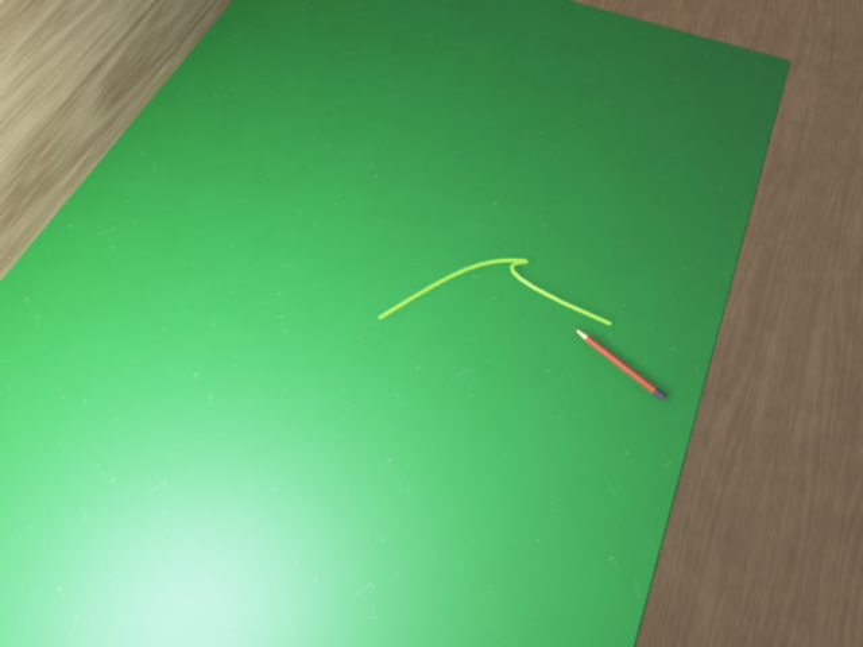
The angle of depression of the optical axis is 65°.
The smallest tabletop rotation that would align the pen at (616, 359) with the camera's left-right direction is 43°.
